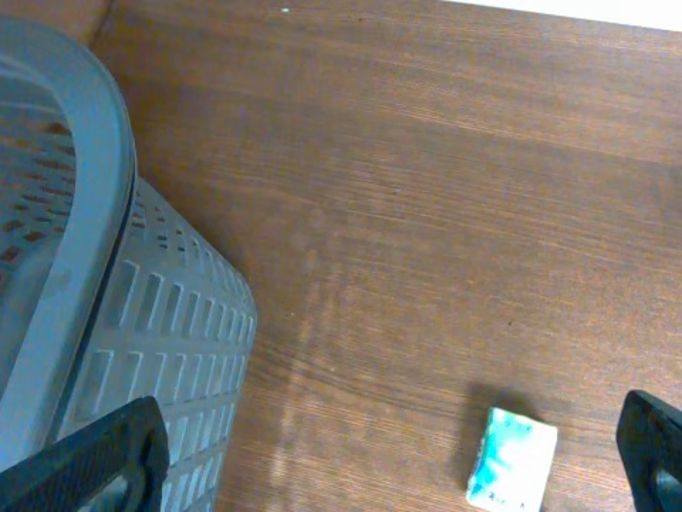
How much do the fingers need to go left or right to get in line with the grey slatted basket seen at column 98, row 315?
Roughly 99 millimeters to the left for the grey slatted basket seen at column 98, row 315.

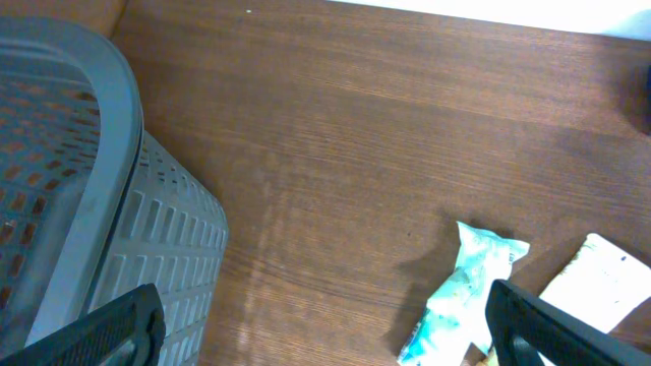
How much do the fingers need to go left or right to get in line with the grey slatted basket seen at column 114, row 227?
Roughly 99 millimeters to the left for the grey slatted basket seen at column 114, row 227.

